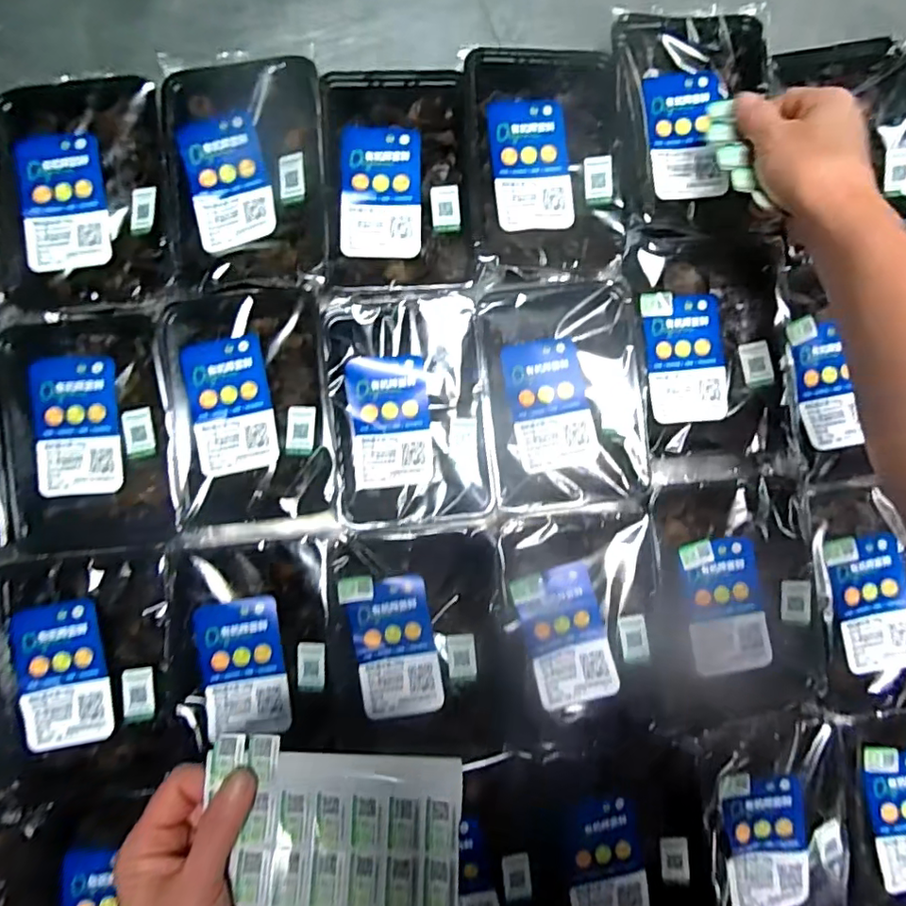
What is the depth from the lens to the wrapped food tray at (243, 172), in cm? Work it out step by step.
Opposite edges: (243, 61), (243, 284)
True span across the view: about 17.0 cm
Span in pixels = 284 - 61 = 223 px
Focal length: about 560 px
Distance from the camera = focal length * true span / span in pixels = 560 * 17.0 / 223 = 42.7 cm
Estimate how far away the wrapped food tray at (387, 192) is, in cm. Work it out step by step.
Opposite edges: (393, 70), (393, 288)
True span across the view: about 17.2 cm
Span in pixels = 288 - 70 = 218 px
Distance from the camera = focal length * true span / span in pixels = 560 * 17.2 / 218 = 44.2 cm
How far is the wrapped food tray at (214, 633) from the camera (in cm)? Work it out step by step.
Opposite edges: (291, 541), (292, 748)
True span across the view: about 15.4 cm
Span in pixels = sqrt((292 - 291)^2 + (748 - 541)^2) = 207 px
Distance from the camera = focal length * true span / span in pixels = 560 * 15.4 / 207 = 41.7 cm
